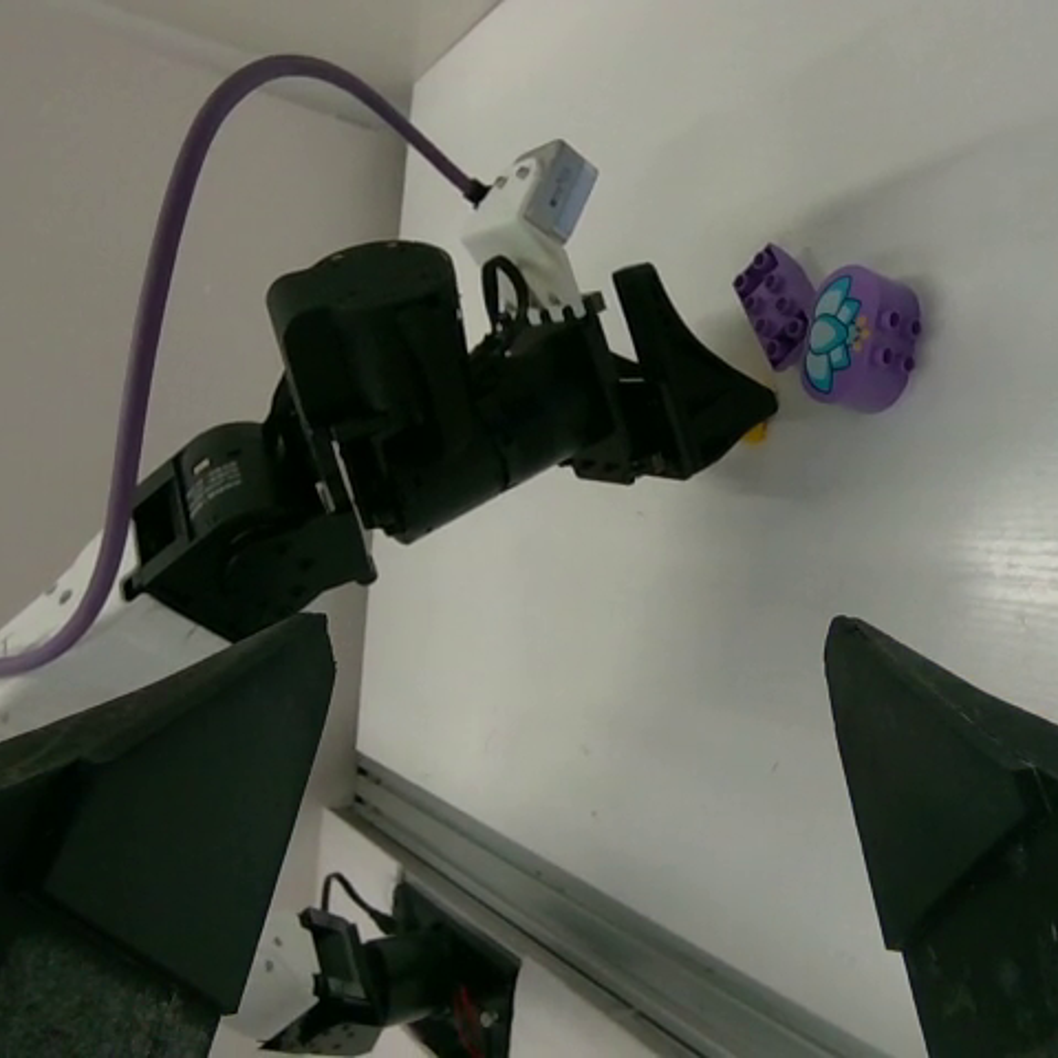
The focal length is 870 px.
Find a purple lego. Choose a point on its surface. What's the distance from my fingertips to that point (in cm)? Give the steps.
Where the fingertips would meet: at (576, 634), depth ≈ 14.9 cm
Purple lego: at (867, 325), depth ≈ 37.8 cm
Ahead = object depth - fingertip depth = 37.8 - 14.9 = 22.9 cm
Right of the fingertips ≈ 11.8 cm
Down from the fingertips ≈ -10.6 cm
Straight-line distance = sqrt(ahead^2 + right^2 + down^2) = sqrt(22.9^2 + 11.8^2 + (-10.6)^2) = 27.9 cm
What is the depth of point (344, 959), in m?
0.601
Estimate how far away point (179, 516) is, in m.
0.332
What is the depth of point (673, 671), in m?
0.504
